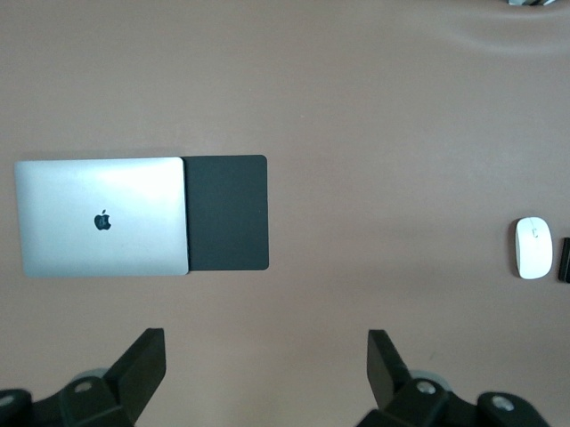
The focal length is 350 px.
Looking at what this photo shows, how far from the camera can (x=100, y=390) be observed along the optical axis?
103mm

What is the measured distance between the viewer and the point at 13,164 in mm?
615

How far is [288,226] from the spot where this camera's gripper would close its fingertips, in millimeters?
463

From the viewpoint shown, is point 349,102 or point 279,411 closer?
point 349,102

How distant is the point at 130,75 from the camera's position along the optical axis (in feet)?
1.975

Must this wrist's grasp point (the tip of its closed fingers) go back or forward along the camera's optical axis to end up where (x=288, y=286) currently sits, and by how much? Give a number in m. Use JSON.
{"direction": "forward", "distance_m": 0.469}

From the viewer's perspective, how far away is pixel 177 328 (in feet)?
2.101

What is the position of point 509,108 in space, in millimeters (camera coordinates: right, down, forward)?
(395, -194, 608)

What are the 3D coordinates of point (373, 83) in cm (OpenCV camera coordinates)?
(15.1, -23.6, 60.4)

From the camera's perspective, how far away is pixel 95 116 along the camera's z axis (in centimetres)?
60.8

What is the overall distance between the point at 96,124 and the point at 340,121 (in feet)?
1.421

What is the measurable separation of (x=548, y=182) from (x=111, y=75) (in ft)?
2.635

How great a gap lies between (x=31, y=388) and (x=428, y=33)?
0.977m

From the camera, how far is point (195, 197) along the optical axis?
61.8 centimetres

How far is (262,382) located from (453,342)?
368 mm

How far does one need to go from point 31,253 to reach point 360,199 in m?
0.604

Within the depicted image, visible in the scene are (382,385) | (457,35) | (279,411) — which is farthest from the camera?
(279,411)

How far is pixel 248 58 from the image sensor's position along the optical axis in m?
0.600

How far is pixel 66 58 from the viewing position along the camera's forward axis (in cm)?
59.9

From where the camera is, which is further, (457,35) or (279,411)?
(279,411)

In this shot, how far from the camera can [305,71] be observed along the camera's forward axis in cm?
60.2

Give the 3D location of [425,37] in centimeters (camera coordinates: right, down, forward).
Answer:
(24.0, -31.4, 59.8)

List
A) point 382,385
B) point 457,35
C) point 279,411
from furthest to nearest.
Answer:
point 279,411
point 457,35
point 382,385

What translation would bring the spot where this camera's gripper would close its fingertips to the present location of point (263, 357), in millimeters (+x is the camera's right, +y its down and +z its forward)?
(-36, 200, 481)

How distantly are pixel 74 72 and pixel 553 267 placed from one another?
93.4cm

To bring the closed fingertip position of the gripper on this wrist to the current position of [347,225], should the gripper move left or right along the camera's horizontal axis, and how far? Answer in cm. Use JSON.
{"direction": "right", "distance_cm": 11.9}

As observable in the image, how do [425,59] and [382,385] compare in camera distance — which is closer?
[382,385]
